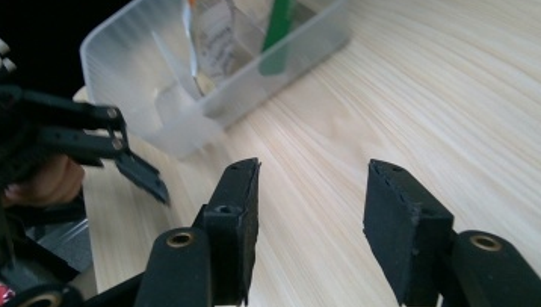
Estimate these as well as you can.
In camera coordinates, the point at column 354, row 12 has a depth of 341 millimetres.
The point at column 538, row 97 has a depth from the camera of 216 millimetres.
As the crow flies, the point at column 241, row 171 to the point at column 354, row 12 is 306 millimetres.
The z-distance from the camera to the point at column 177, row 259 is 62 millimetres.
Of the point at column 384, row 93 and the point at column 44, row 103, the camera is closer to the point at column 44, row 103.
